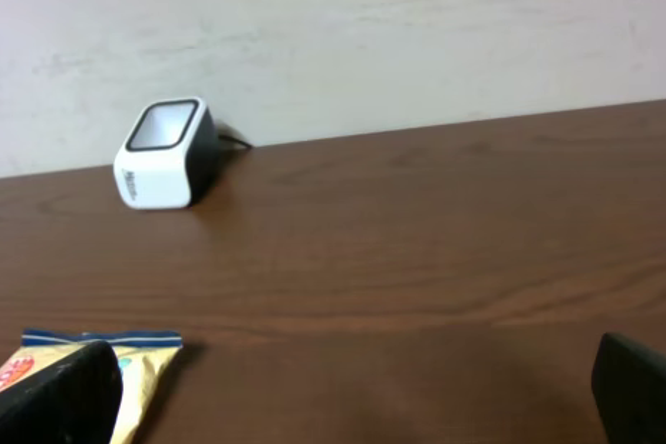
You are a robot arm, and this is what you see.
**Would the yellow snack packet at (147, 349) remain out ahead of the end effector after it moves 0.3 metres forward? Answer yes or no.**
No

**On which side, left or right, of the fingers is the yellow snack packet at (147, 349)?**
Looks like left.

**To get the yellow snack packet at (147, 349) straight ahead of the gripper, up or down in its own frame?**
It's down.

